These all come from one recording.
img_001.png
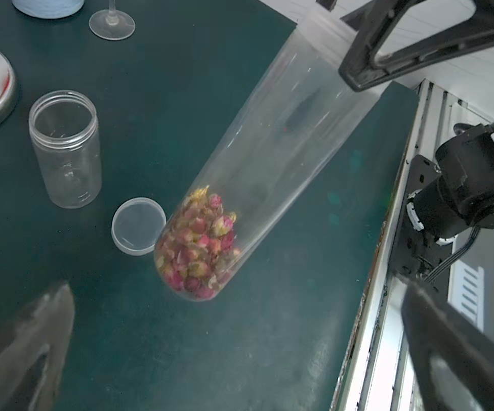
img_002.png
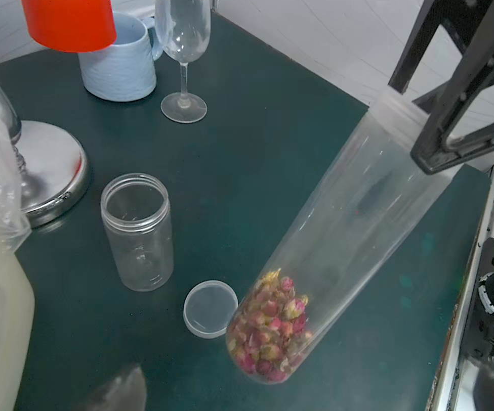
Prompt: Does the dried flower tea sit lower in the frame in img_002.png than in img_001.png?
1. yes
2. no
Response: 1

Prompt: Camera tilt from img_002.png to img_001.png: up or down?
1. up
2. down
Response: 2

